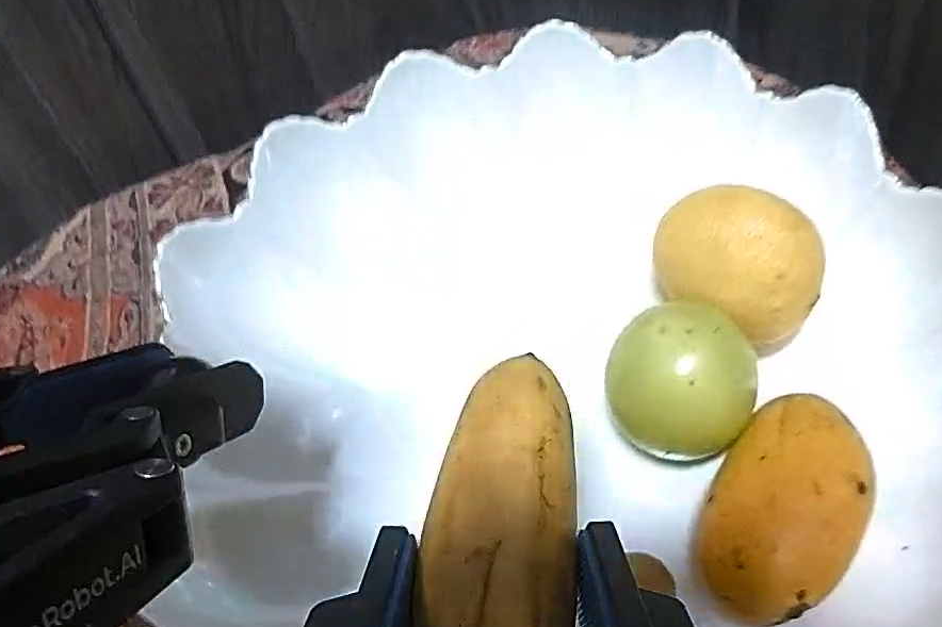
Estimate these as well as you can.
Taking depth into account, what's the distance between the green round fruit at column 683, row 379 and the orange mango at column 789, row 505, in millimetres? 47 millimetres.
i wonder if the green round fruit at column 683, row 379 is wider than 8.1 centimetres No.
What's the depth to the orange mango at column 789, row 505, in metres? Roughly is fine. 0.16 metres.
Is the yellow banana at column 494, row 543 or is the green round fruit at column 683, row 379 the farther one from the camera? The green round fruit.
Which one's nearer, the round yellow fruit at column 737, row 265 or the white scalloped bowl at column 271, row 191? The round yellow fruit.
